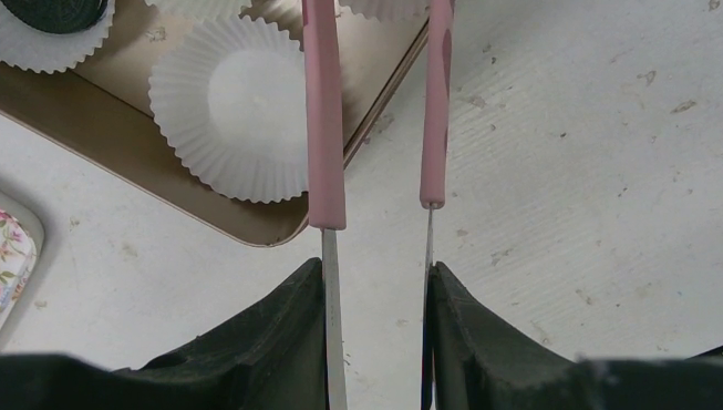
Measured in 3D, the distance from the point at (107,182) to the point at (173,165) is 2.7 inches.
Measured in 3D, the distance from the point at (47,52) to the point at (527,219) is 9.3 inches.
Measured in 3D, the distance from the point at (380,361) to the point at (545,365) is 9.8 inches.
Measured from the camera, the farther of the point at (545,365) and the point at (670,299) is the point at (670,299).
